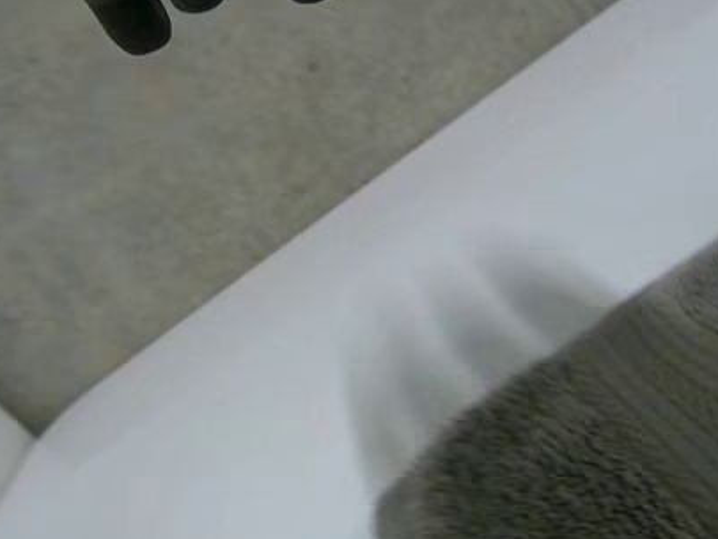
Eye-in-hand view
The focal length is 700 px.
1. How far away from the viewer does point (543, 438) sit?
19.3 centimetres
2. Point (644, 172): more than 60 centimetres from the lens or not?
no
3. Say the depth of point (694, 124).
28.3 centimetres
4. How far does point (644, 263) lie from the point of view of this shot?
22.7 centimetres
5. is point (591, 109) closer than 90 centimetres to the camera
yes
